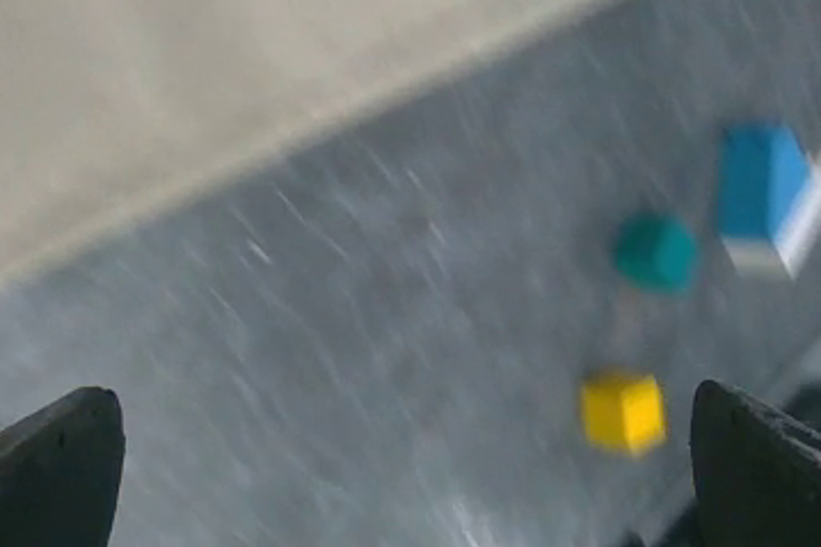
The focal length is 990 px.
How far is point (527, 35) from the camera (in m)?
0.412
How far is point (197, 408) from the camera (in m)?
0.332
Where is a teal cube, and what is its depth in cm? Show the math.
Position in the image: (657, 250)
Edges: (614, 252), (696, 252)
Size in the image = 696 - 614 = 82 px
Real size ~ 3.8 cm
Depth = focal length * real size / size in the image = 990 * 3.8 / 82 = 45.9 cm
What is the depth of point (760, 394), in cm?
55.8
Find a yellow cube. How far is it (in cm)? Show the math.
Position in the image: (623, 406)
Edges: (582, 414), (664, 414)
Size in the image = 664 - 582 = 82 px
Real size ~ 3.7 cm
Depth = focal length * real size / size in the image = 990 * 3.7 / 82 = 44.7 cm
